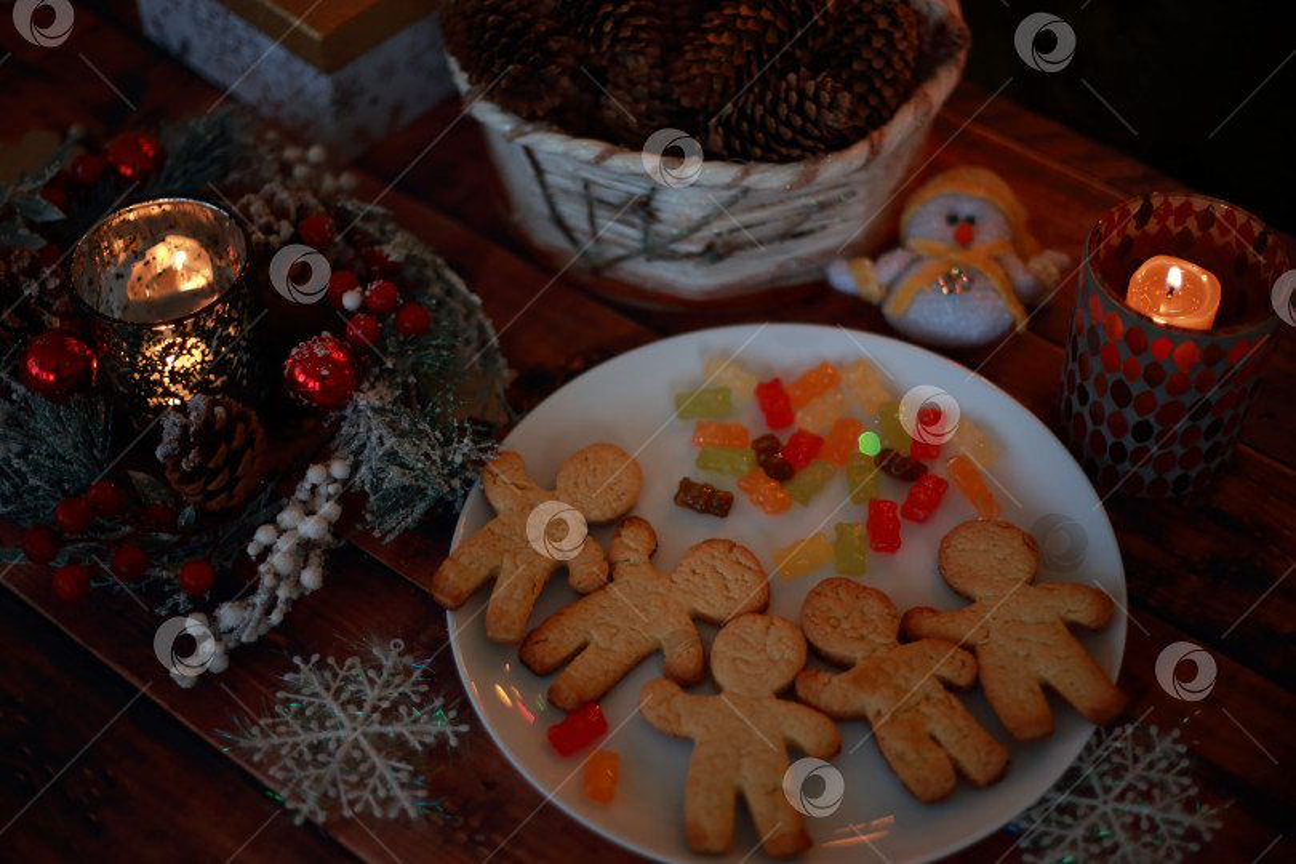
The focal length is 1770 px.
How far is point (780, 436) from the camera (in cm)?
67.7
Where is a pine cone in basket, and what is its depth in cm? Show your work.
Location: (786, 119)
Edge pixels: (708, 135), (858, 104)
Apparent size = √((858 − 708)² + (135 − 104)²) = 153 px
Physical size ≈ 5.7 cm
Distance = focal length × physical size / apparent size = 1770 × 5.7 / 153 = 65.9 cm
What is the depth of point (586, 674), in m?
0.600
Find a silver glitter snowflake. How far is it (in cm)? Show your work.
Location: (352, 735)
Edge pixels: (253, 760), (452, 708)
Apparent size = √((452 − 253)² + (760 − 708)²) = 206 px
Physical size ≈ 7.1 cm
Distance = focal length × physical size / apparent size = 1770 × 7.1 / 206 = 61.0 cm
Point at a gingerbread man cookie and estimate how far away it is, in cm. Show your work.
Location: (642, 616)
Edge pixels: (533, 671), (754, 556)
Apparent size = √((754 − 533)² + (671 − 556)²) = 249 px
Physical size ≈ 8.6 cm
Distance = focal length × physical size / apparent size = 1770 × 8.6 / 249 = 61.1 cm
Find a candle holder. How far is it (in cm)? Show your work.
Location: (1165, 368)
Edge pixels: (1130, 493), (1204, 199)
Apparent size = √((1204 − 1130)² + (493 − 199)²) = 303 px
Physical size ≈ 10.9 cm
Distance = focal length × physical size / apparent size = 1770 × 10.9 / 303 = 63.7 cm
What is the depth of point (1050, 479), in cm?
64.6
